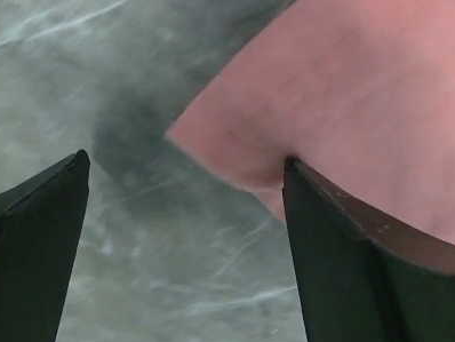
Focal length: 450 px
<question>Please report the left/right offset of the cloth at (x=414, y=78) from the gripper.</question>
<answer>My estimate is 6.9 centimeters right.</answer>
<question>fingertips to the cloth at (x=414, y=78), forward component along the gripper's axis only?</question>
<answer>Still 1.2 centimeters.</answer>
